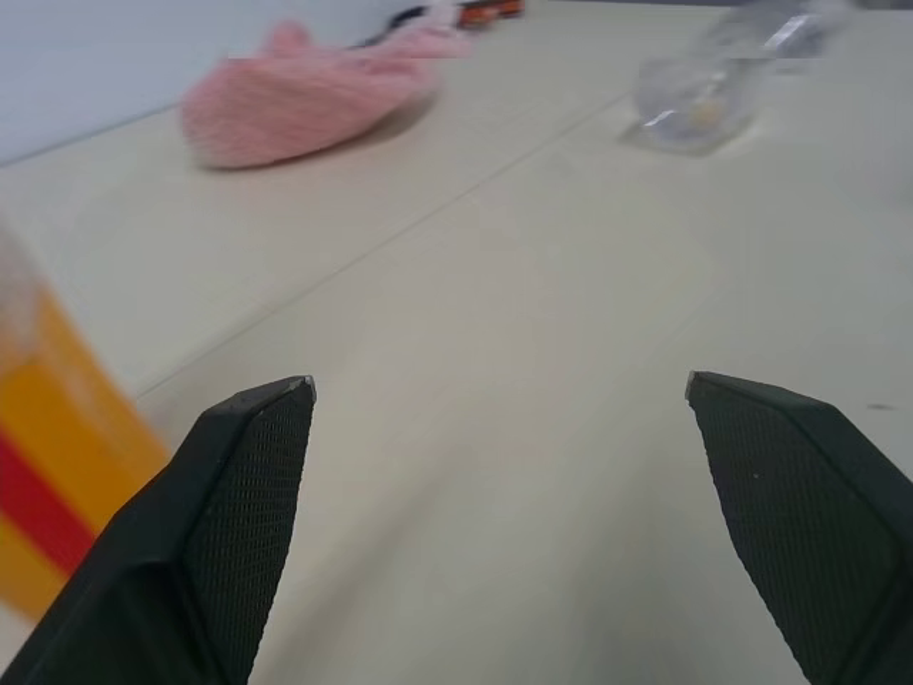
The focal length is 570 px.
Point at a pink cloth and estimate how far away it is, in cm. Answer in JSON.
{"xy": [293, 100], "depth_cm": 35.9}
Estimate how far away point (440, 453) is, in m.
0.183
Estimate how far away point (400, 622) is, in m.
0.141
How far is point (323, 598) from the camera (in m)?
0.147
